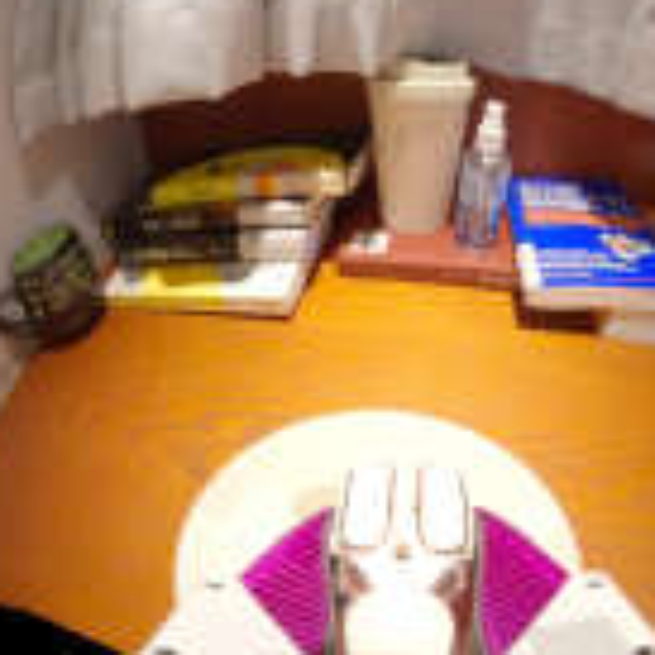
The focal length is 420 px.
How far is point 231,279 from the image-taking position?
361mm

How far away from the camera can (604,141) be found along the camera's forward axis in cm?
36.6

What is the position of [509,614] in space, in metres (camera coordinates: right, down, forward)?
(0.040, 0.068, 0.074)

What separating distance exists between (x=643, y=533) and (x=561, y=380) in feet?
0.43

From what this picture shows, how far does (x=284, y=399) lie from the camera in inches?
11.62

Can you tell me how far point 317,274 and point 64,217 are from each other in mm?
316

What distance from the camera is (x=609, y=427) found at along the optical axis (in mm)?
238

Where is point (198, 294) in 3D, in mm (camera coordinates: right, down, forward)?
(-115, -30, 359)

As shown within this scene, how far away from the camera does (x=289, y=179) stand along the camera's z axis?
0.35 meters

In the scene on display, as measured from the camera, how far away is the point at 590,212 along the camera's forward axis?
34.5 cm

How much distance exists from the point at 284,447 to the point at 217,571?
0.09 meters

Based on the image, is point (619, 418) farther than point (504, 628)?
Yes

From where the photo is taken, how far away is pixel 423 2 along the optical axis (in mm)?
237

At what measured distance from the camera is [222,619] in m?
0.08

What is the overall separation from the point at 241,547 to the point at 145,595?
7.5 cm

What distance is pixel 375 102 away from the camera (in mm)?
310

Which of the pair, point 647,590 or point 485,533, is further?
point 647,590

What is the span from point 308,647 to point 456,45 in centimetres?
40.1

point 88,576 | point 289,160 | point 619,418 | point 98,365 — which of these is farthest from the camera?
point 289,160

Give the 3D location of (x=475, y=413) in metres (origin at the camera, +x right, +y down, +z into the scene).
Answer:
(0.099, 0.058, 0.266)

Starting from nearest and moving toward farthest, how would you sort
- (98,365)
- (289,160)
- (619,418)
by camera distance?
(619,418) → (98,365) → (289,160)

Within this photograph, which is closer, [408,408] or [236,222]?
[408,408]

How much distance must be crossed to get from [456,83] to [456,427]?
262 millimetres
